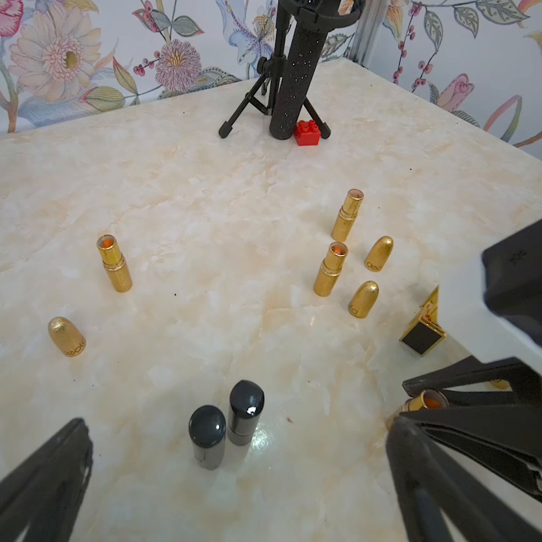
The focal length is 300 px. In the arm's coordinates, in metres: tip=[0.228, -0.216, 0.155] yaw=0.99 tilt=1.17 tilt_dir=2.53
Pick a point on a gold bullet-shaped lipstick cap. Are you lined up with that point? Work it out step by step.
Gold bullet-shaped lipstick cap: at (67, 337)
Going straight down, the gripper lands at: (227, 492)
Gap right in the picture ≈ -0.130 m
Gap up in the picture ≈ 0.093 m
Picture right, in the arm's axes = (cos(yaw), sin(yaw)) = (cos(0.99), sin(0.99)) = (0.549, 0.836)
Picture up, in the arm's axes = (-sin(yaw), cos(yaw)) = (-0.836, 0.549)
Move = gap right · picture right + gap up · picture up = -0.130 · (0.549, 0.836) + 0.093 · (-0.836, 0.549) = (-0.149, -0.058) m
New position = tip + move = (0.228, -0.216) + (-0.149, -0.058) = (0.079, -0.274) m
Length of the move = √((-0.149)² + (-0.058)²) = 0.160 m
Lined up (within 0.02 m)? 0.160 ≥ 0.02, so no
